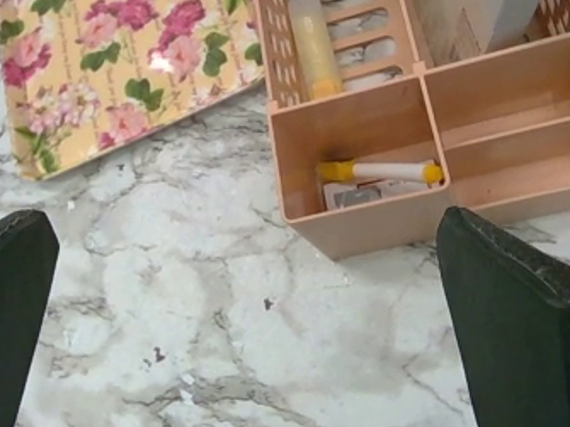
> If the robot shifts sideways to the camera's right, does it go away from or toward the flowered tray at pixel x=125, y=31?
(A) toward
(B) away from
(B) away from
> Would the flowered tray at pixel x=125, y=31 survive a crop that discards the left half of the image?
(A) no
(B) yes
(A) no
